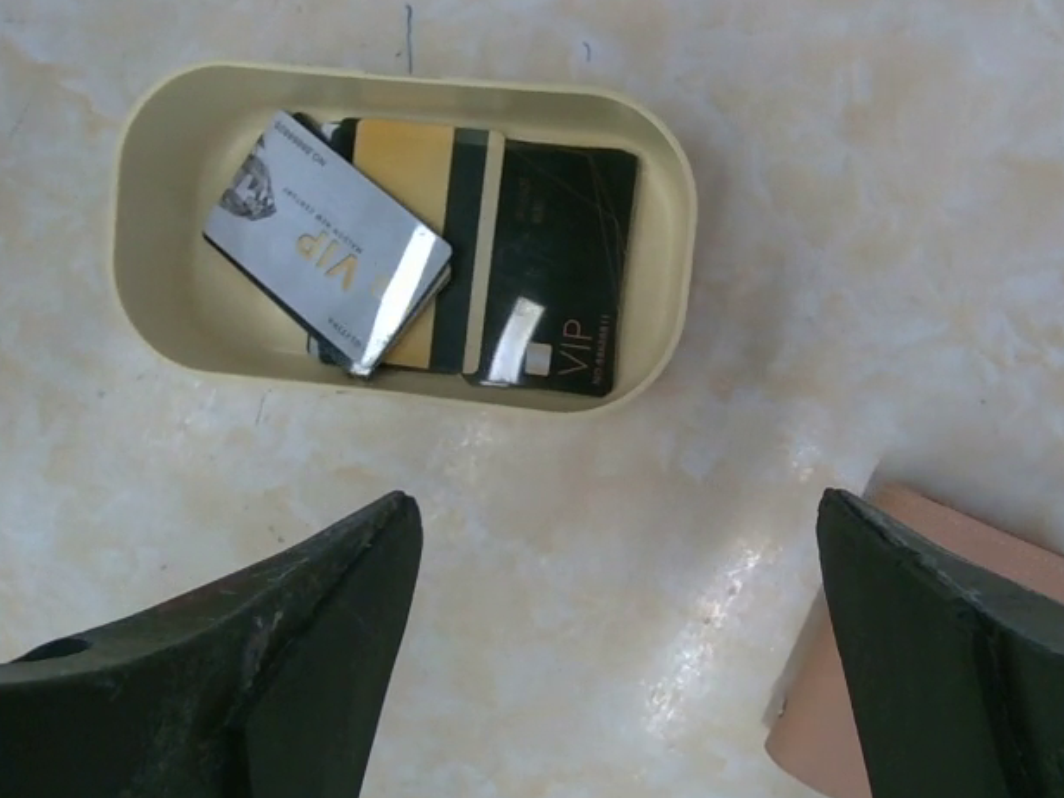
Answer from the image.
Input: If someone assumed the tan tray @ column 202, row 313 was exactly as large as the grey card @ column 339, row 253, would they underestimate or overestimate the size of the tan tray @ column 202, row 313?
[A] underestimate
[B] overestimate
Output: A
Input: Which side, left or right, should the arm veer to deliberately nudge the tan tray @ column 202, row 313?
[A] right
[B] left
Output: B
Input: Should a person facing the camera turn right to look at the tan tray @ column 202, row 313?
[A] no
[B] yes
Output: B
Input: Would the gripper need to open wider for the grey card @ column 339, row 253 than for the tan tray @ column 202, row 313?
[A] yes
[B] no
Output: B
